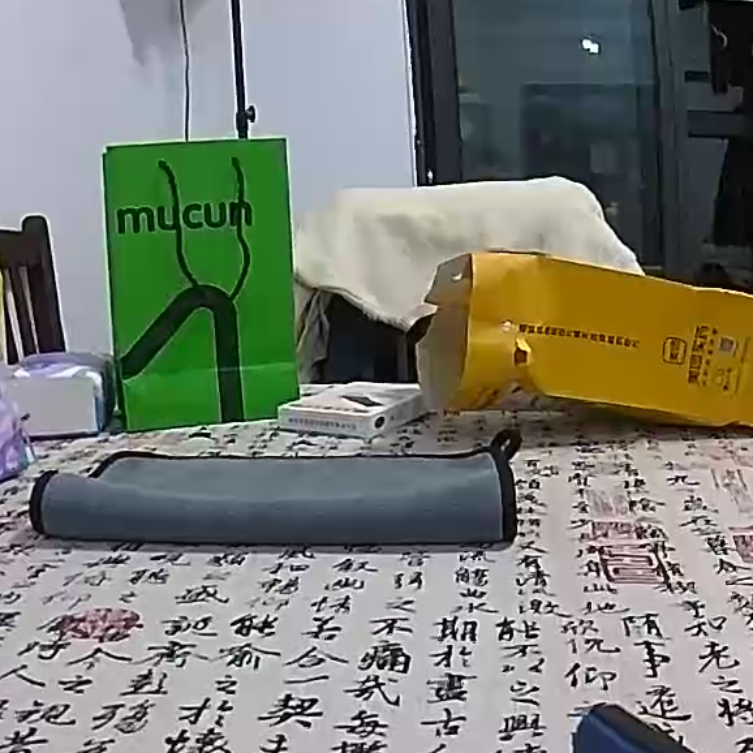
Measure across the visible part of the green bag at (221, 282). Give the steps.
Physical size ≈ 17.3 cm
Edge pixels: (109, 289), (291, 278)
Apparent size = √((291 − 109)² + (289 − 278)²) = 182 px
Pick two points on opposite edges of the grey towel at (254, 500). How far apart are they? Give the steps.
Physical size ≈ 29.3 cm
Edge pixels: (31, 513), (514, 487)
Apparent size = √((514 − 31)² + (513 − 487)²) = 484 px
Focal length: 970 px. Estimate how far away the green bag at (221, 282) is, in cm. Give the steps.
Distance from the camera = focal length × physical size ÷ apparent size = 970 × 17.3 ÷ 182 = 92.2 cm
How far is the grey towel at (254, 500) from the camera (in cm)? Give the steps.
Distance from the camera = focal length × physical size ÷ apparent size = 970 × 29.3 ÷ 484 = 58.7 cm
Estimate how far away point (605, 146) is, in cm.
226.7
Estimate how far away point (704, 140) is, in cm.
318.9
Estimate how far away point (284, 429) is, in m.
0.883
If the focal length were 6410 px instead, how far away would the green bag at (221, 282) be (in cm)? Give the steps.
Distance from the camera = focal length × physical size ÷ apparent size = 6410 × 17.3 ÷ 182 = 609.3 cm
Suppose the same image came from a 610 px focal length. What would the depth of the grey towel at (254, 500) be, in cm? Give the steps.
Distance from the camera = focal length × physical size ÷ apparent size = 610 × 29.3 ÷ 484 = 36.9 cm
